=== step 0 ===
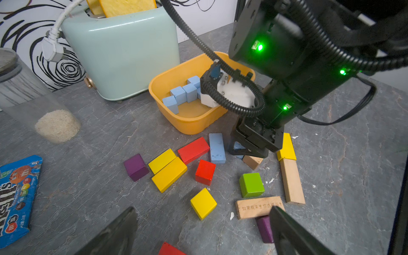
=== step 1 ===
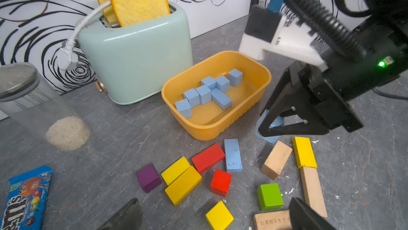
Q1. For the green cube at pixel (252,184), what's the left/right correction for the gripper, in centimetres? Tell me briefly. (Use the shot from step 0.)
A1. Something like 8.1 cm right.

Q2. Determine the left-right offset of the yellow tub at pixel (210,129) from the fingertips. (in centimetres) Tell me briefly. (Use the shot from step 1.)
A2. Looks like 0.8 cm left.

